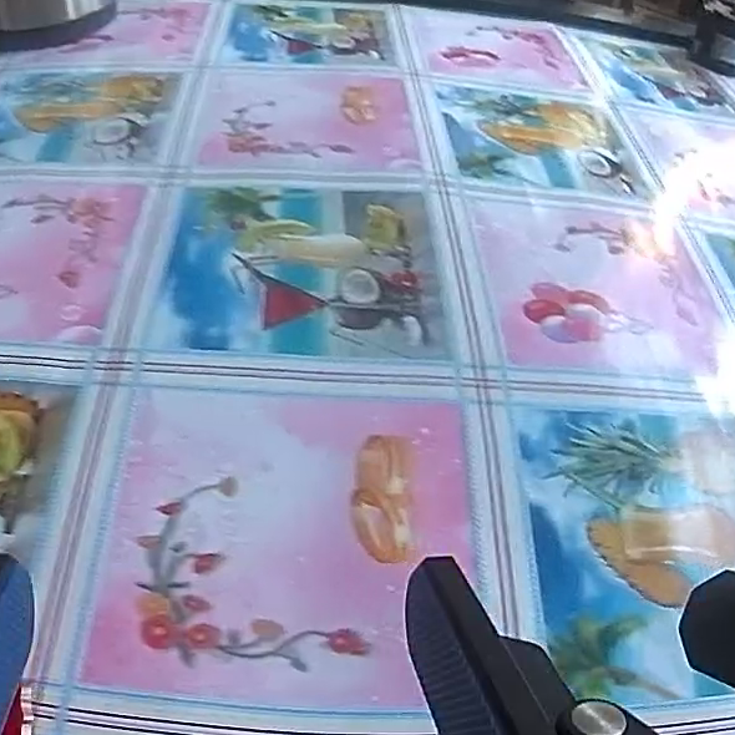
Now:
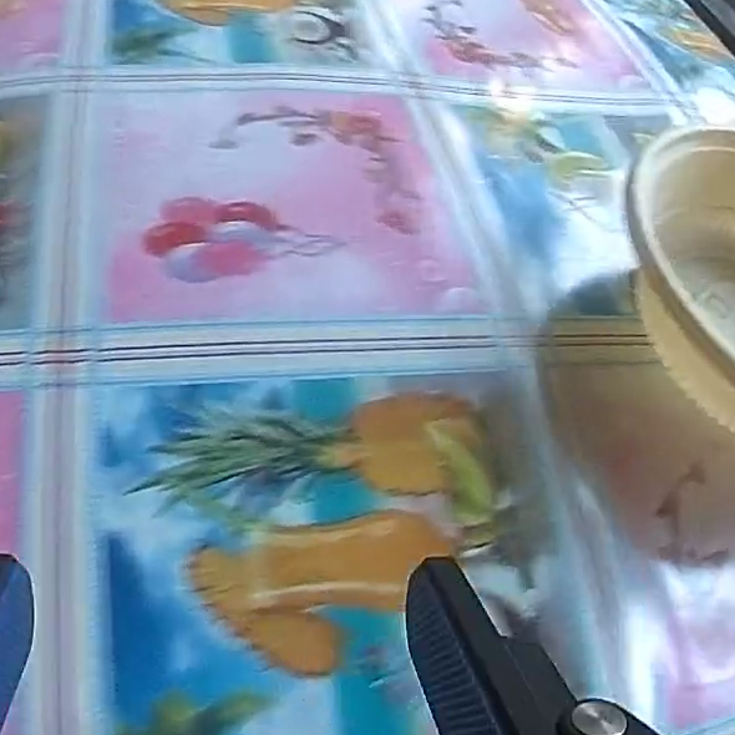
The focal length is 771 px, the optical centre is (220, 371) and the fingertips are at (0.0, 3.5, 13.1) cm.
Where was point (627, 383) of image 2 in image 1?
out of view
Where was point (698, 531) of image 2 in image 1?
out of view
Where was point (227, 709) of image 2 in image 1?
[619, 625]
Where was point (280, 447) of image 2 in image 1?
[636, 457]
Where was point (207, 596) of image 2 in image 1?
[600, 549]
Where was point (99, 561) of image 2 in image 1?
[528, 522]
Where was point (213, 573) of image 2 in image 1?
[603, 535]
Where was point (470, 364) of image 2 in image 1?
out of view
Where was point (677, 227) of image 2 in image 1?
out of view
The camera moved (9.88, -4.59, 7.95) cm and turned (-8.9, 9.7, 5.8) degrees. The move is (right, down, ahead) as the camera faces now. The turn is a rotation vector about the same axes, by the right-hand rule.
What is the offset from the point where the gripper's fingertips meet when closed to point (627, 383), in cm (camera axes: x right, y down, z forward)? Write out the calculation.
In image 1: out of view, so can't triangulate
Depth ≈ 23.5 cm
Right of the camera ≈ 13.8 cm
Down from the camera ≈ 0.4 cm
Offset = (right, down, depth) - fingertips = (13.8, 0.4, 23.5) - (0.0, 3.5, 13.1) = (13.8, -3.1, 10.4) cm
Between the fingers? no
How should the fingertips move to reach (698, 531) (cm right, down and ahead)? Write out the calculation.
In image 1: out of view, so can't triangulate
Depth ≈ 20.4 cm
Right of the camera ≈ 15.0 cm
Down from the camera ≈ 5.0 cm
Offset = (right, down, depth) - fingertips = (15.0, 5.0, 20.4) - (0.0, 3.5, 13.1) = (15.0, 1.5, 7.3) cm
Between the fingers? no
